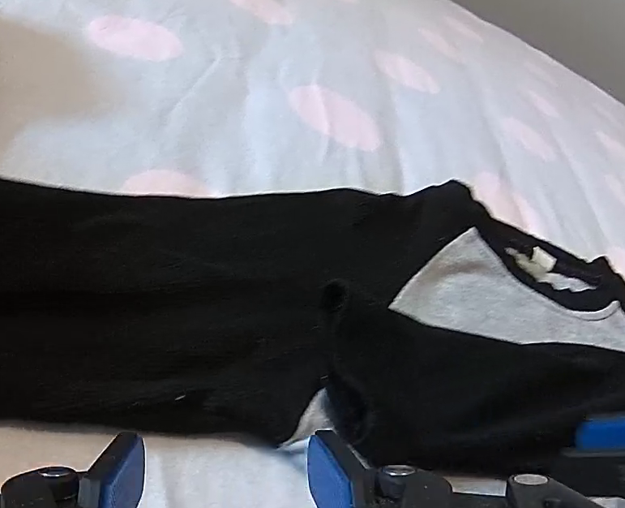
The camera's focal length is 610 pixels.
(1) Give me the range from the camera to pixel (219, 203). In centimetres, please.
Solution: 28.6
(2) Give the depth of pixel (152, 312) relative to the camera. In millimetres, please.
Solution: 226
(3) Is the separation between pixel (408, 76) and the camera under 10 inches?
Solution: No
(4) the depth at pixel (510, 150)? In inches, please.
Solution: 20.8
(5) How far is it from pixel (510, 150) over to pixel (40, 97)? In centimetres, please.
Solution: 40.1
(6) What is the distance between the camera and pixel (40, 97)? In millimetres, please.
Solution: 294
